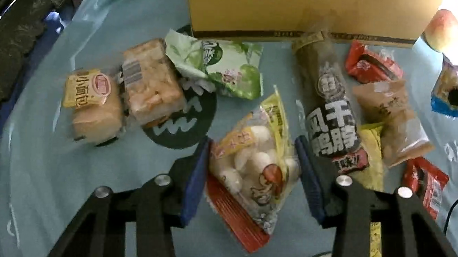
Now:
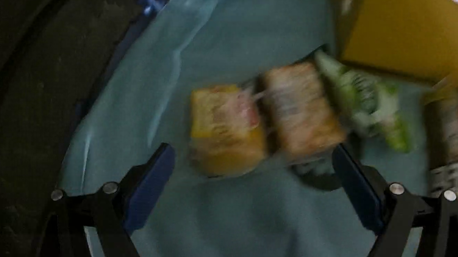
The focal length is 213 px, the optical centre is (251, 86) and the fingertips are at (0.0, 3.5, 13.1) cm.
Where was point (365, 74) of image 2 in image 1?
[216, 40]
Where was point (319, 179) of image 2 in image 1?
[173, 137]
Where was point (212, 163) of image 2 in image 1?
[77, 127]
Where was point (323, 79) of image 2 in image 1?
[169, 50]
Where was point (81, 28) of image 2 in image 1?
[3, 46]
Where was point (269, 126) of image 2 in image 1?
[121, 94]
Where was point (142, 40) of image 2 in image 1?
[50, 54]
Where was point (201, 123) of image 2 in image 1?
[69, 96]
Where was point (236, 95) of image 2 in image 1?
[96, 74]
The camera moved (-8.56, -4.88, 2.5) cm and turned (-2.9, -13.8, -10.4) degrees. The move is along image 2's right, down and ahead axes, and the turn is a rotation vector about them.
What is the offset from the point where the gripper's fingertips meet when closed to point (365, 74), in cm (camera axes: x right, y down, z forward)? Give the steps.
In image 1: (216, 40)
Lens distortion: too large to triangulate
Estimated depth ≈ 18.8 cm
Right of the camera ≈ 11.2 cm
Down from the camera ≈ -1.2 cm
Offset = (right, down, depth) − fingertips = (11.2, -1.2, 18.8) − (0.0, 3.5, 13.1) = (11.2, -4.7, 5.7) cm
Between the fingers? no
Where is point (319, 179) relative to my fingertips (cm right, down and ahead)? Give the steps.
In image 1: (173, 137)
Lens distortion: too large to triangulate
Estimated depth ≈ 15.4 cm
Right of the camera ≈ 5.4 cm
Down from the camera ≈ 7.5 cm
Offset = (right, down, depth) − fingertips = (5.4, 7.5, 15.4) − (0.0, 3.5, 13.1) = (5.4, 4.0, 2.3) cm
Between the fingers? no
